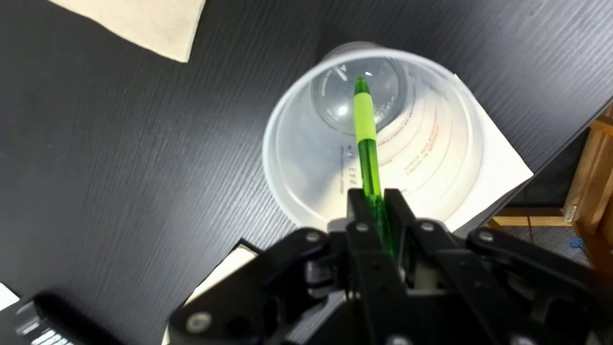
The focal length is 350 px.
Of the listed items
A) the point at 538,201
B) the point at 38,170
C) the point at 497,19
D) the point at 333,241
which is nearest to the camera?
the point at 333,241

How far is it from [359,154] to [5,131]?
285mm

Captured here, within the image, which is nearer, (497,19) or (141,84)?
(497,19)

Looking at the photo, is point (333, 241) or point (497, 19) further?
point (497, 19)

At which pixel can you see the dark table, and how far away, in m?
(143, 143), 0.275 m

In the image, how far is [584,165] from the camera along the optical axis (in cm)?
116.8

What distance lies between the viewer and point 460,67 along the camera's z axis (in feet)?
0.760

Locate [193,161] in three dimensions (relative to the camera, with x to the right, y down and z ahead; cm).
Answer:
(-9.2, -1.0, 28.0)

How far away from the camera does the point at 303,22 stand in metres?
0.225

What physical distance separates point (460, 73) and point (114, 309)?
0.398 m

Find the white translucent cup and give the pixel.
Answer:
[306, 158]

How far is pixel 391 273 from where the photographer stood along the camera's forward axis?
0.095 metres

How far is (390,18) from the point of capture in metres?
0.220

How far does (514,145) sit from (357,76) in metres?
0.127

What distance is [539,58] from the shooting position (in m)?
0.225

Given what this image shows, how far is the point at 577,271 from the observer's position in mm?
102

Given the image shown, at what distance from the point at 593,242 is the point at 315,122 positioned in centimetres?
128.4

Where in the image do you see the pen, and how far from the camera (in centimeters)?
(364, 115), 18.7 centimeters

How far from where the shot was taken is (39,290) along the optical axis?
14.43 inches

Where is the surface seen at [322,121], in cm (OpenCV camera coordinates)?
(0.9, -3.7, 24.4)
